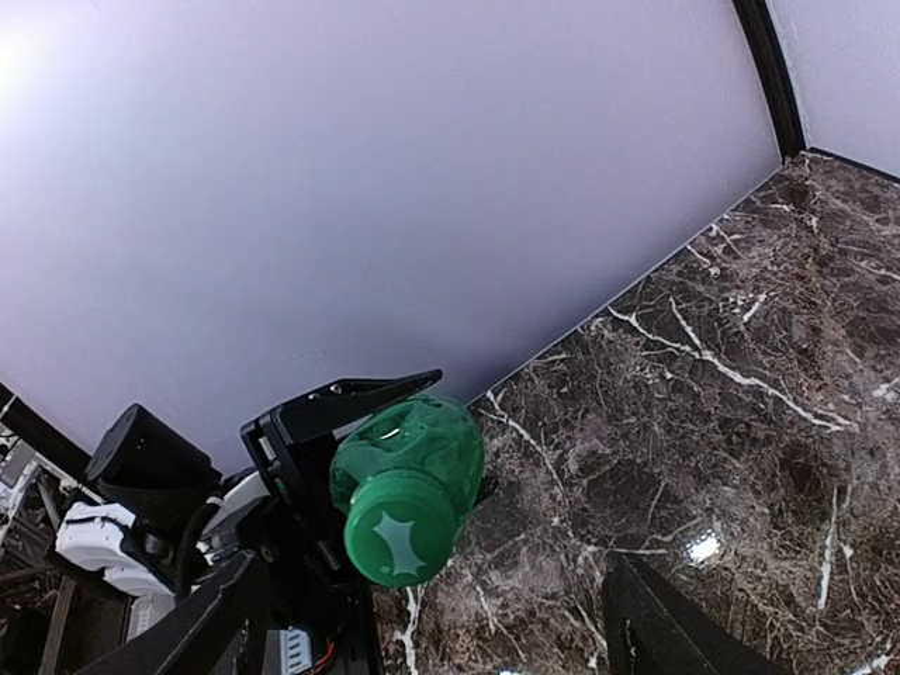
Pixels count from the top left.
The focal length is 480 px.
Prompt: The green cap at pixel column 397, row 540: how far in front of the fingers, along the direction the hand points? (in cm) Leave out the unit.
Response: 2.1

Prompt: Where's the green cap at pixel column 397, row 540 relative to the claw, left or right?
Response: left

